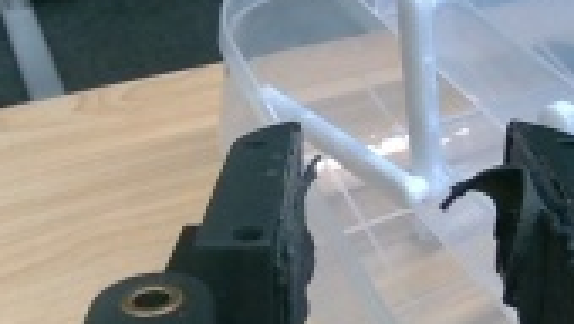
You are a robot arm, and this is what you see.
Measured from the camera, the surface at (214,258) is eight centimetres away.
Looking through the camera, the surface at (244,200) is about nine centimetres away.
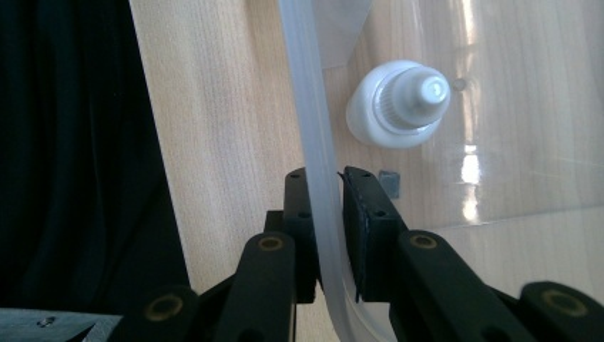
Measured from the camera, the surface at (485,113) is fifteen centimetres away.
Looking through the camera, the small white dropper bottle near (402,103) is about eight centimetres away.
